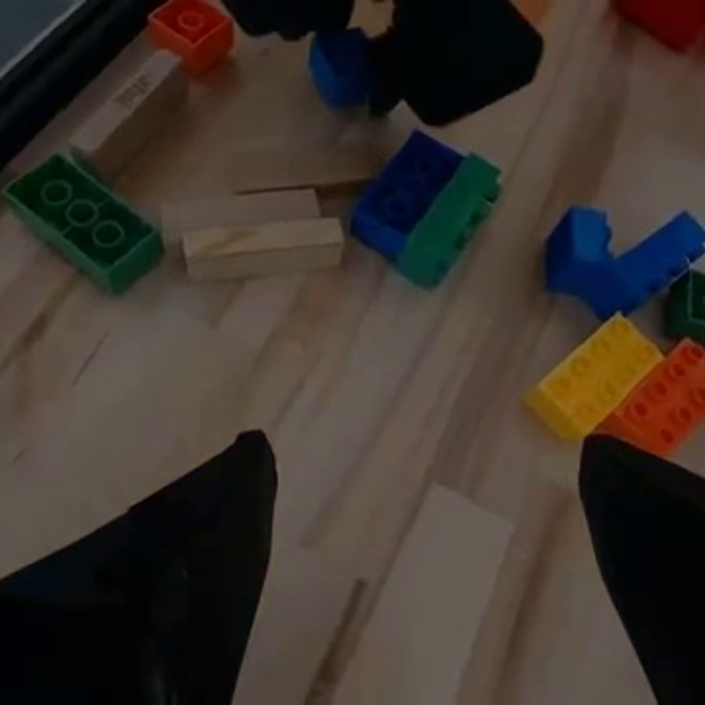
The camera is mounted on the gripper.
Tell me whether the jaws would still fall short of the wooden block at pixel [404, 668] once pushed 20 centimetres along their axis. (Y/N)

N

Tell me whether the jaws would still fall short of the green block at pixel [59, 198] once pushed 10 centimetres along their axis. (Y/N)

Y

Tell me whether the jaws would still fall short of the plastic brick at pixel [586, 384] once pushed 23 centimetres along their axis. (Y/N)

N

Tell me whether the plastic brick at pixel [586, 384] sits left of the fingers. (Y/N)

N

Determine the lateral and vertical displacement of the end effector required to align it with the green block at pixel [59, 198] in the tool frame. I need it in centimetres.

To center the green block at pixel [59, 198] on the tool axis, the gripper moves 15.7 centimetres to the left and 2.6 centimetres up.

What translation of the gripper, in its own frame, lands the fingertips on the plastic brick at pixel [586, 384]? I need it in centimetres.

It's 8.4 centimetres to the right, 5.6 centimetres down and 17.5 centimetres forward.

